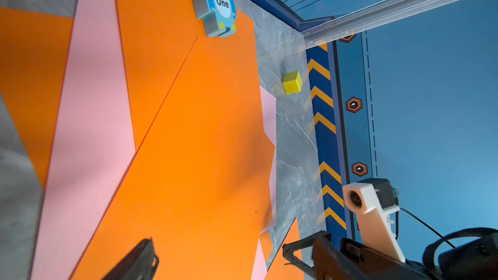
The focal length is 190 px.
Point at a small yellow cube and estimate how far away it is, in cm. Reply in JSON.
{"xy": [291, 81], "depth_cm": 38.1}
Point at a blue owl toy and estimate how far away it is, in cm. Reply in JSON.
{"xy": [213, 1], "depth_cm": 19.8}
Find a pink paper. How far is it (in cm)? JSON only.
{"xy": [94, 147], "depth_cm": 11.9}
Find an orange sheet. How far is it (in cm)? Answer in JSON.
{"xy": [23, 39], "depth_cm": 9.6}
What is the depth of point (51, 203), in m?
0.10
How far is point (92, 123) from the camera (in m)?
0.12
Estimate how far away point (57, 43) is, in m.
0.11
